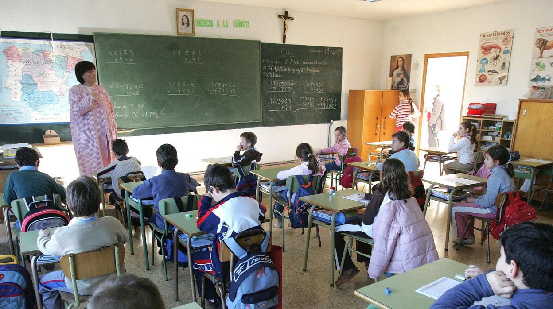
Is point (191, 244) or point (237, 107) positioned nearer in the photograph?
point (191, 244)

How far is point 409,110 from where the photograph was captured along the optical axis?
8.10 metres

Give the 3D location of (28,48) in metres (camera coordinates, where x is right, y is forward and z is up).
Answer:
(-3.40, 5.01, 1.46)

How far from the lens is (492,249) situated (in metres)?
3.94

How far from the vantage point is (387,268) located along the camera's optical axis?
2480 millimetres

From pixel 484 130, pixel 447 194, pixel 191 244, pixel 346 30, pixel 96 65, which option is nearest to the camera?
pixel 191 244

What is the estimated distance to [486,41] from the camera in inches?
270

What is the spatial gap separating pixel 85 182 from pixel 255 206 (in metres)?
1.02

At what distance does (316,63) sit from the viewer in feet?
25.8

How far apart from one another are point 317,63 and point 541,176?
4.53 m

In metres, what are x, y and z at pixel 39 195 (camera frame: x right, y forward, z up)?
(-1.99, 3.07, -0.34)

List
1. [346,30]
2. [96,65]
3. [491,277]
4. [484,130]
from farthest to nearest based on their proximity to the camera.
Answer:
1. [346,30]
2. [484,130]
3. [96,65]
4. [491,277]

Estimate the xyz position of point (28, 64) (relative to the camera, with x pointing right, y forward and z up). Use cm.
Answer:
(-342, 503, 123)

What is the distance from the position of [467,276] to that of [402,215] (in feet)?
2.66

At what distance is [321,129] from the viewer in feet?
27.0

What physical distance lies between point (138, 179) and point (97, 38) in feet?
9.17

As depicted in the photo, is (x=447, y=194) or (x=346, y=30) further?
(x=346, y=30)

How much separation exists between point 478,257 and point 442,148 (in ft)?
9.70

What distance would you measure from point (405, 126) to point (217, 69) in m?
3.41

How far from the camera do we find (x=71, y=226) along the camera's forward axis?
2.05 m

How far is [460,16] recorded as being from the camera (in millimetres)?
7266

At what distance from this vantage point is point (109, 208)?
16.3ft

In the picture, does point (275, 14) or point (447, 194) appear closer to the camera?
point (447, 194)
